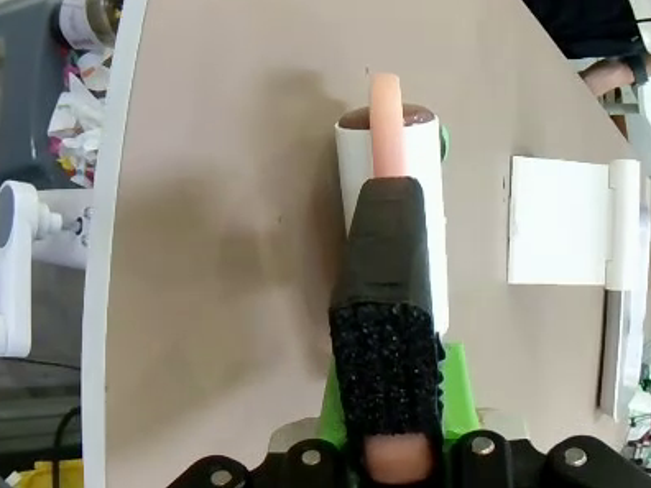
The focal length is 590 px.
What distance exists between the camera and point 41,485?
0.712 meters

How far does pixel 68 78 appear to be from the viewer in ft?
2.236

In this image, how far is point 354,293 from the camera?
10.8 cm

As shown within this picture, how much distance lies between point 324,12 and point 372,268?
18.0 cm

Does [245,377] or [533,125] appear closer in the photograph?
[245,377]

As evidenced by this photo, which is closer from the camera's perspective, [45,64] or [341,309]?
[341,309]

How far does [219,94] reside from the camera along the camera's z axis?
0.696ft

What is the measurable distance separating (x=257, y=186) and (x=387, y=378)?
137 millimetres

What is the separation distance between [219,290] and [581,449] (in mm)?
148

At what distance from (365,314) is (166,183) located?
11.5 cm

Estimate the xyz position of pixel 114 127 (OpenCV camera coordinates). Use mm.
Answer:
(-70, -38, 185)

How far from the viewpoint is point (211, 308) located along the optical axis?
0.703 ft

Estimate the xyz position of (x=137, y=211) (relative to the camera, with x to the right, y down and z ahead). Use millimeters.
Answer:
(-62, -10, 187)

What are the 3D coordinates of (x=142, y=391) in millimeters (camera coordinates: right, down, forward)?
(-62, 50, 191)

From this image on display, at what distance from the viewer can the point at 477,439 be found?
10.7 cm

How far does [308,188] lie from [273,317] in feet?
0.190

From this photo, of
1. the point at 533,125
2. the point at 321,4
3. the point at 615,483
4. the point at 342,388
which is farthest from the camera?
the point at 533,125

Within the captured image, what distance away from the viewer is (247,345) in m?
0.229

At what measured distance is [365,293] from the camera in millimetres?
108

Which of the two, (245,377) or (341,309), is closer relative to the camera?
(341,309)

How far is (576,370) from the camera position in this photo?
67.0 cm

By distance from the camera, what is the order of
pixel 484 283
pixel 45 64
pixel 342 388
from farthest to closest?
pixel 45 64 → pixel 484 283 → pixel 342 388
